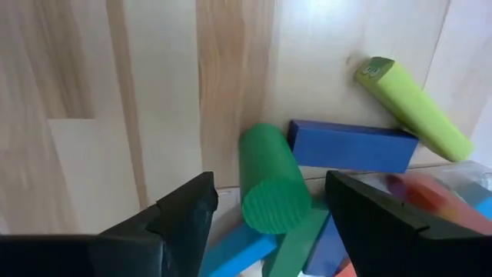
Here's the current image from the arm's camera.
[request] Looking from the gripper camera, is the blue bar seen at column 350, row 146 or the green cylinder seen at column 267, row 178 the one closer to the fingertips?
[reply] green cylinder
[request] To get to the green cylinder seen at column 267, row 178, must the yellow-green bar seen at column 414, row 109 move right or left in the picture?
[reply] left
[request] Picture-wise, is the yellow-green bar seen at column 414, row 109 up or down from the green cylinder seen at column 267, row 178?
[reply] up
